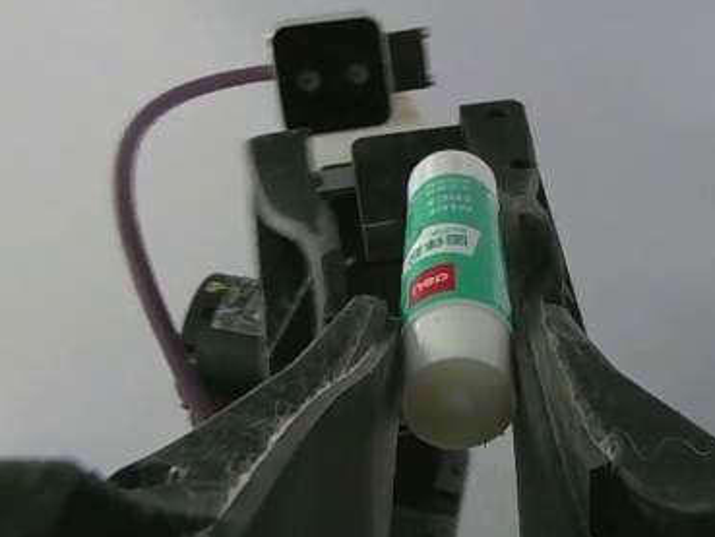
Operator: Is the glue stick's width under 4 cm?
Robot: Yes.
